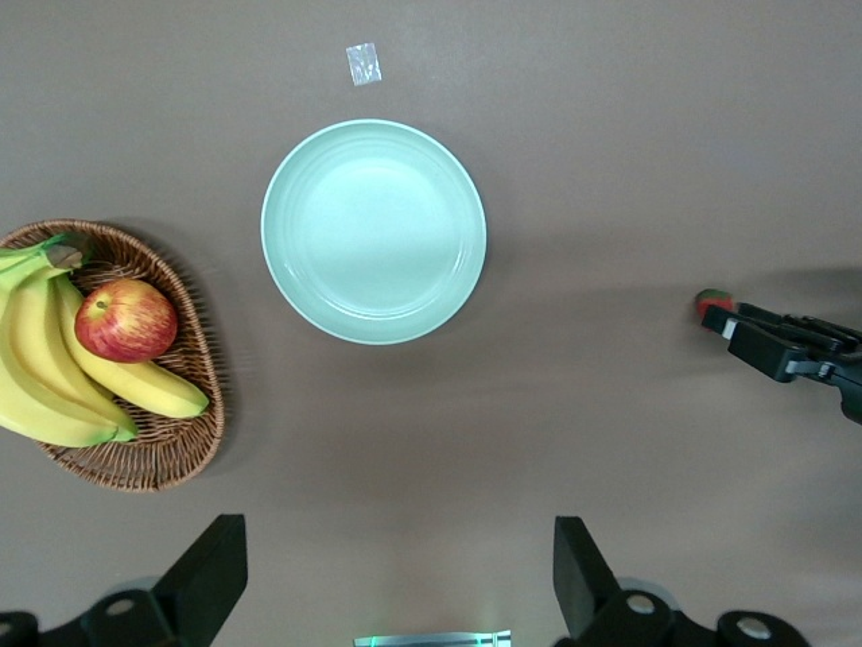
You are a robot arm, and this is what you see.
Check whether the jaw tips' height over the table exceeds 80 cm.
no
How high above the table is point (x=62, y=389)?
7.1 cm
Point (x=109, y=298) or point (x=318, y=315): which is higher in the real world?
point (x=109, y=298)
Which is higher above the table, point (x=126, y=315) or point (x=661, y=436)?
point (x=126, y=315)
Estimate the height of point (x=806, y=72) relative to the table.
0.0 cm
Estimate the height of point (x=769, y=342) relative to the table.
12.1 cm
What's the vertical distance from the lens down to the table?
48.3 cm
